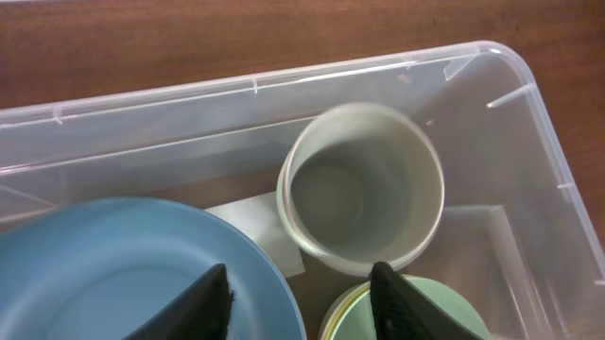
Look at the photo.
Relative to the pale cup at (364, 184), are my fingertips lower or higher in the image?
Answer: lower
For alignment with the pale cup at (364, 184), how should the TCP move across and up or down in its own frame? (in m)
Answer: 0.05 metres right; 0.06 metres down
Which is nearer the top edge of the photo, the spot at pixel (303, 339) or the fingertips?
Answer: the fingertips
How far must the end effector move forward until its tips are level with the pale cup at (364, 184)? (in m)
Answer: around 0.17 metres
